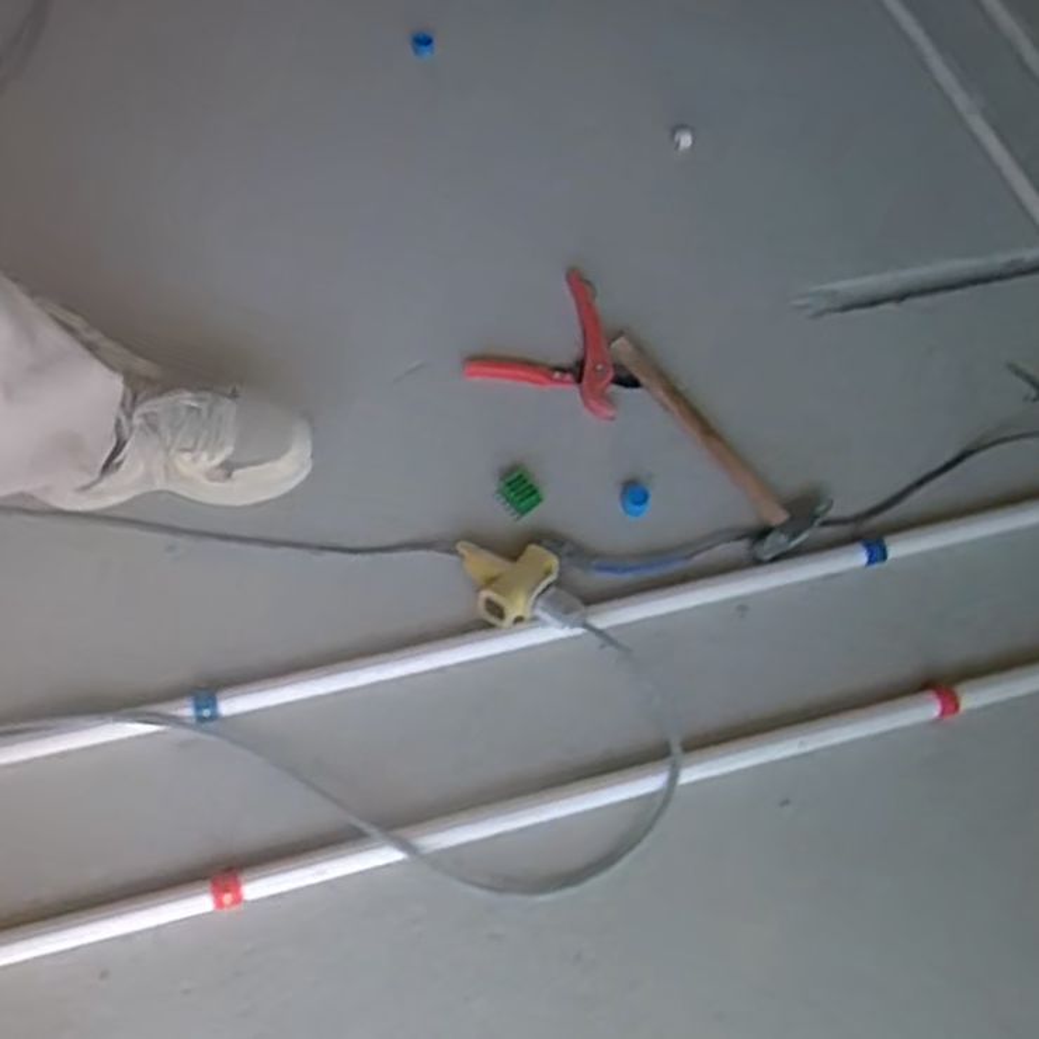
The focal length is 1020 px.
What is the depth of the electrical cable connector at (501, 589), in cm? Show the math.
Edges: (461, 561), (559, 561)
Real size across the line of sight ≈ 9.7 cm
Size in the image = 559 − 461 = 98 px
Depth = focal length × real size ÷ size in the image = 1020 × 9.7 ÷ 98 = 101.0 cm
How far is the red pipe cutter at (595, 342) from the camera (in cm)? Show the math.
Edges: (465, 376), (582, 273)
Real size across the line of sight ≈ 17.9 cm
Size in the image = √((582 − 465)² + (376 − 273)²) = 156 px
Depth = focal length × real size ÷ size in the image = 1020 × 17.9 ÷ 156 = 117.0 cm
